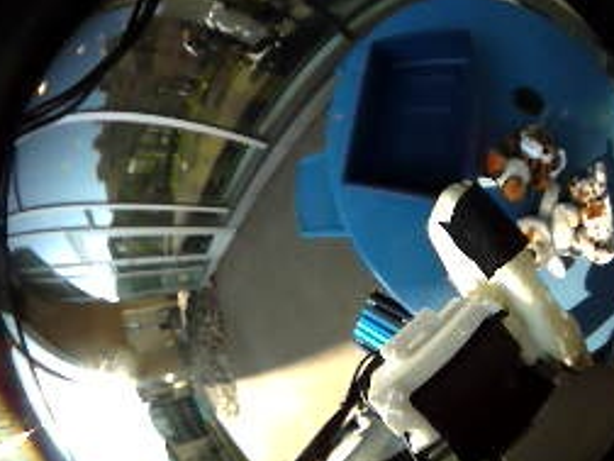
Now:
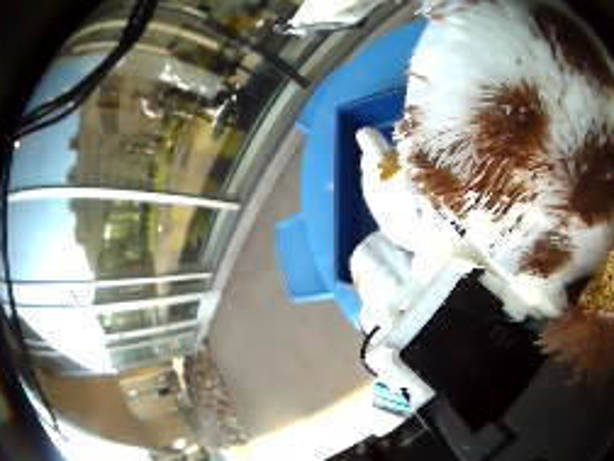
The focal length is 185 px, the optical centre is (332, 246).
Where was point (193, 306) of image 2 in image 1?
[207, 240]
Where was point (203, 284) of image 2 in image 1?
[220, 219]
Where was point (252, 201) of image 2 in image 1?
[280, 143]
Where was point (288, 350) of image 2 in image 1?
[289, 293]
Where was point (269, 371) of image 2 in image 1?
[267, 312]
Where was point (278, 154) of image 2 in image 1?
[314, 100]
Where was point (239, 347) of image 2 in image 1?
[244, 286]
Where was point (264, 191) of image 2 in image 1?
[293, 135]
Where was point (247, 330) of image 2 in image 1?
[254, 270]
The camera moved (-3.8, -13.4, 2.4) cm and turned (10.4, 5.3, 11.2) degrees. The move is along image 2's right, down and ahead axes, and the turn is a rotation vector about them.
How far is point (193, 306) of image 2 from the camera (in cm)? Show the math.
Match in image 1: (207, 240)
Lens distortion: too large to triangulate
Depth by eye ~ 248.2 cm
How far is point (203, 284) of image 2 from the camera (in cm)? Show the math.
Match in image 1: (220, 219)
Lens distortion: too large to triangulate
Depth by eye ~ 226.1 cm
